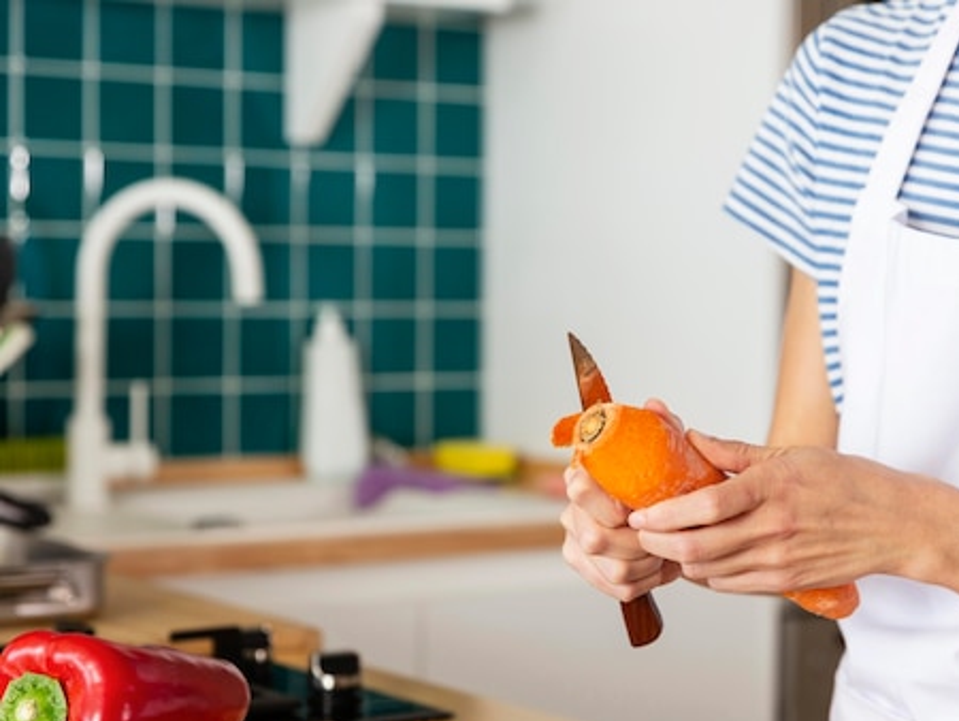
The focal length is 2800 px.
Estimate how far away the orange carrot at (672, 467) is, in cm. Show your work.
Edge pixels: (596, 402), (829, 618)
True span ≈ 18.4 cm
Span in the image = √((829 - 596)² + (618 - 402)²) = 318 px
Distance from the camera = focal length × true span / span in the image = 2800 × 18.4 / 318 = 162.0 cm
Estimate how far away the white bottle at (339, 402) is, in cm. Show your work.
Edge pixels: (332, 303), (332, 480)
True span ≈ 22.6 cm
Span in the image = 480 - 303 = 177 px
Distance from the camera = focal length × true span / span in the image = 2800 × 22.6 / 177 = 357.5 cm
